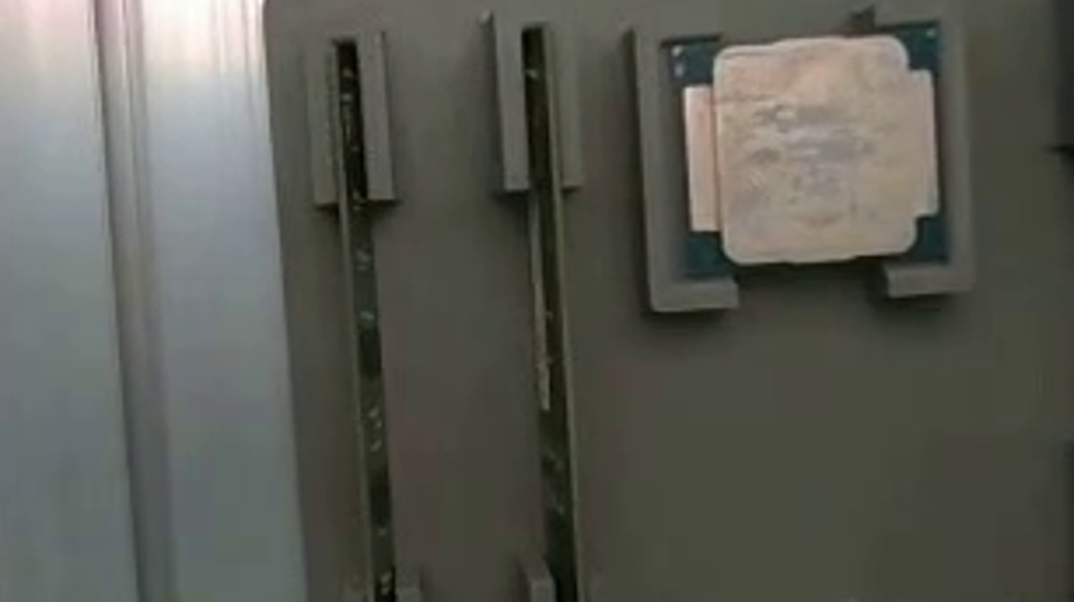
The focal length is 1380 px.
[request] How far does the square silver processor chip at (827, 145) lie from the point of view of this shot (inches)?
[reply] 10.6
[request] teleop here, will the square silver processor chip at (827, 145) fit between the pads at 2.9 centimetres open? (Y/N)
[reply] N
